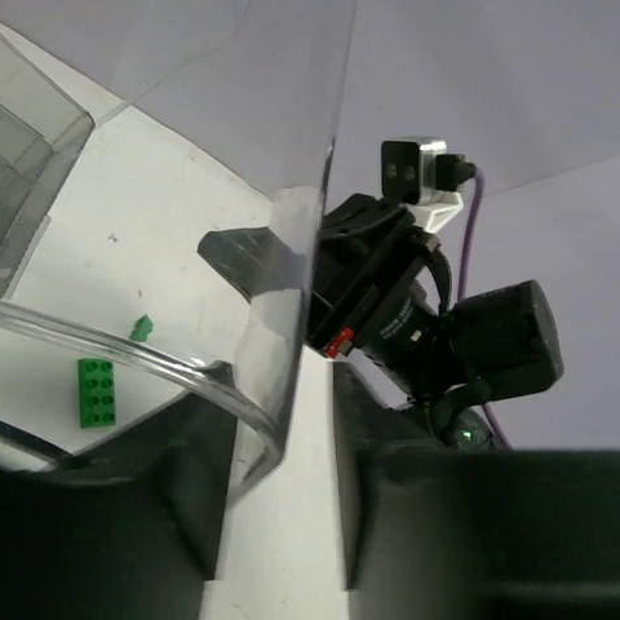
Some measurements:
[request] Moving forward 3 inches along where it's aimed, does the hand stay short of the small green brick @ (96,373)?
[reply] yes
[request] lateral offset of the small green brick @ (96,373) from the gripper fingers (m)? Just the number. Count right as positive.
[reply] -0.190
